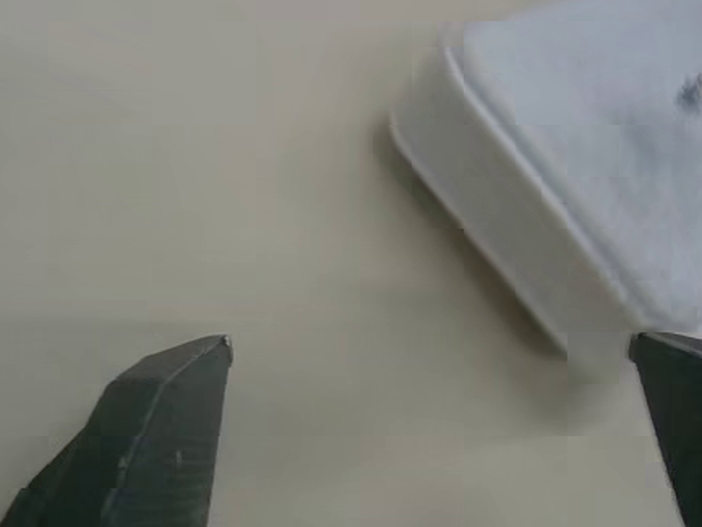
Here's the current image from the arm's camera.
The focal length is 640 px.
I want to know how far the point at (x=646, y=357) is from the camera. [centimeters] 9 centimeters
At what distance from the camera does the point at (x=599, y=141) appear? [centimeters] 14 centimeters
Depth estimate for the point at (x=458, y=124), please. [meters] 0.14 meters
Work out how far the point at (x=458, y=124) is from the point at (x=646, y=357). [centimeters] 7 centimeters
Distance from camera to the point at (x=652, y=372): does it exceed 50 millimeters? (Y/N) Y
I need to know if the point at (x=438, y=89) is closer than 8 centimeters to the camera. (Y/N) N
